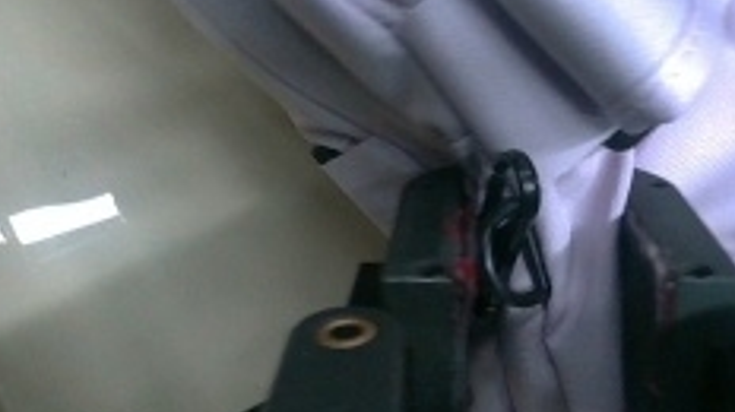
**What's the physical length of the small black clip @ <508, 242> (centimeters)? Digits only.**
1.9

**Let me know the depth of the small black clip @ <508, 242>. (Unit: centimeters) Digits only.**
8.6

